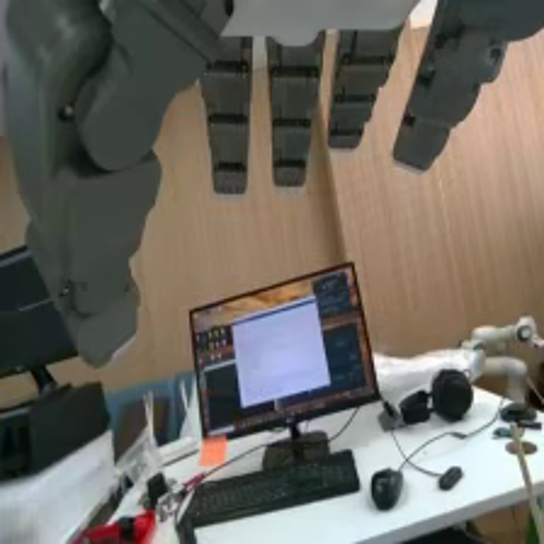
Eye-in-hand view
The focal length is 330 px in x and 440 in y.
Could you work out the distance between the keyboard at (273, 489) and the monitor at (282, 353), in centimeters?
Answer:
29.0 cm
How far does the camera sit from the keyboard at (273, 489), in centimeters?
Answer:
80.6 cm
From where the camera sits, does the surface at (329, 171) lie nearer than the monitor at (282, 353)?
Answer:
no
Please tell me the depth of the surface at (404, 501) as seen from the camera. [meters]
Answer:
0.668 m
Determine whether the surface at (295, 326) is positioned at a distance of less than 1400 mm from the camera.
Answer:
yes
